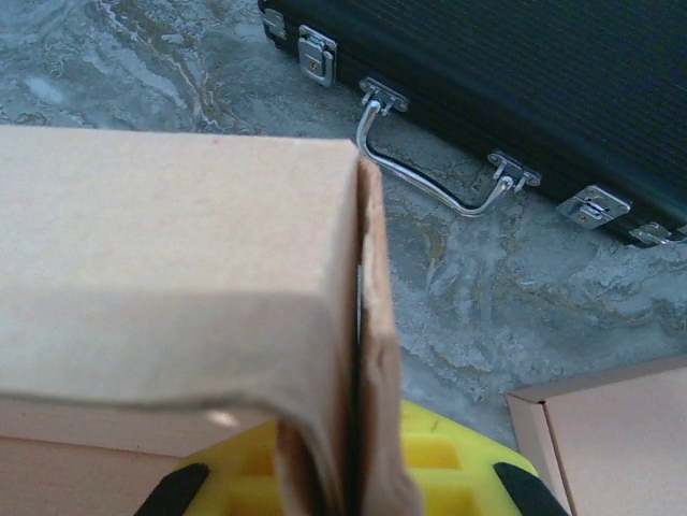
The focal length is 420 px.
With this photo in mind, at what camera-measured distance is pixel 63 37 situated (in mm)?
304

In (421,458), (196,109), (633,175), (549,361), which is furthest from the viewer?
(196,109)

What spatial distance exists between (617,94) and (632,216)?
0.227ft

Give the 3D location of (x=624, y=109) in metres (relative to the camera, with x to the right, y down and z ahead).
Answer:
(0.153, -0.082, 0.228)

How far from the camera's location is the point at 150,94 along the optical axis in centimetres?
29.6

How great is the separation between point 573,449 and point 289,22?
29.1 centimetres

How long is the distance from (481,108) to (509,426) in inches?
7.45

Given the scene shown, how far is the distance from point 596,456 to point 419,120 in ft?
0.712

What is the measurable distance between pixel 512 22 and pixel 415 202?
0.118m

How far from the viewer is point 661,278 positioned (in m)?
0.276

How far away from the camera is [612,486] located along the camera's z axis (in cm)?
20.9

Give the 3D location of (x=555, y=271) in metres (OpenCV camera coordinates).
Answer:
(0.139, 0.009, 0.275)

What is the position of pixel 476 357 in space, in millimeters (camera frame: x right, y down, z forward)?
(82, 62, 263)

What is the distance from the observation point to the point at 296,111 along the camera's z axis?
29.6 centimetres

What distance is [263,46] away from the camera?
1.004 ft

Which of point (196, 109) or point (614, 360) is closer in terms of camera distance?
point (614, 360)

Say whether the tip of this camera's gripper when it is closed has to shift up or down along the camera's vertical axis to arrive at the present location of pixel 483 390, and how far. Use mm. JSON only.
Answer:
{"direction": "down", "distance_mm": 46}

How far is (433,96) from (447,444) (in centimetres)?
21.9

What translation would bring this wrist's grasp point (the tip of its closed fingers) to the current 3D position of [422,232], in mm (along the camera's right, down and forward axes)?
(50, -53, 186)

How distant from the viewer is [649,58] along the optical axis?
0.769 ft

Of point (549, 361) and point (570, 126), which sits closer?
point (570, 126)

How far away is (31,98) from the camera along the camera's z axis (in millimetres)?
294

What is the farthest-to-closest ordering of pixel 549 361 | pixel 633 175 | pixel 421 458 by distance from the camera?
pixel 549 361, pixel 633 175, pixel 421 458

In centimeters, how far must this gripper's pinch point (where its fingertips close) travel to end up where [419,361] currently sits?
17.7

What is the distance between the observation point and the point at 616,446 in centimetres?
21.3

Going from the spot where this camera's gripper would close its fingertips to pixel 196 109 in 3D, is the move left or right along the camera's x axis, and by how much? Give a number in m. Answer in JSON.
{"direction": "left", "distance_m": 0.106}
